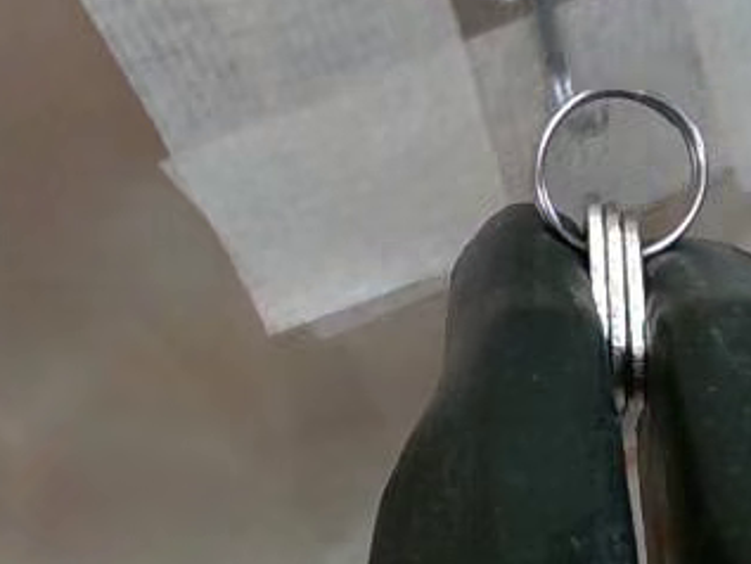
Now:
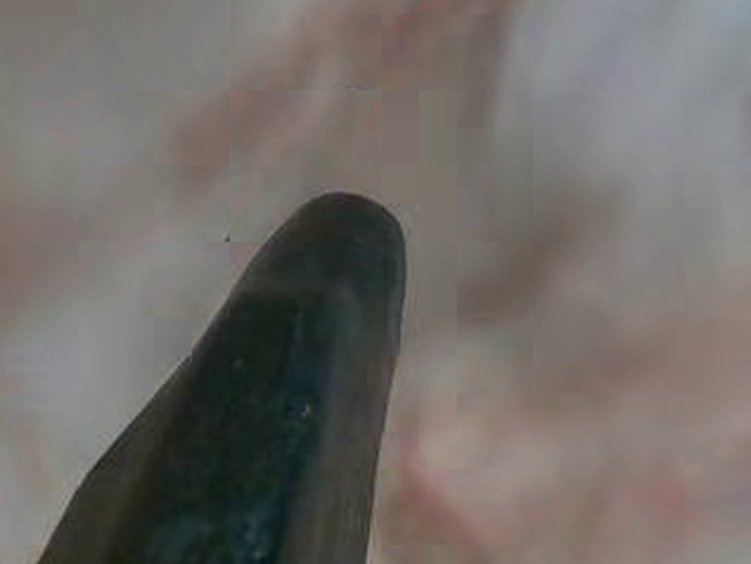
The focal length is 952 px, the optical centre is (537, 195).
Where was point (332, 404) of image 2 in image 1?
on the gripper
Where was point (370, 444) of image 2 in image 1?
on the gripper
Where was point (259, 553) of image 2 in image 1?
on the gripper
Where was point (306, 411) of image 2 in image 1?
on the gripper
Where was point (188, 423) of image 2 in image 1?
on the gripper
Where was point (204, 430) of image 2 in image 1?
on the gripper
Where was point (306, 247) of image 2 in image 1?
on the gripper
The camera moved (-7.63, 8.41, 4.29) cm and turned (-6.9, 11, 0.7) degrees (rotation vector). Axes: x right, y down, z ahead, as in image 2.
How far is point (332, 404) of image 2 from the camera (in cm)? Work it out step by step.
Same point in image 1: it moves with the camera, so can't triangulate
Depth by eye ≈ 6.7 cm
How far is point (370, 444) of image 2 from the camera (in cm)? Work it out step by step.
Same point in image 1: it moves with the camera, so can't triangulate
Depth by eye ≈ 8.5 cm
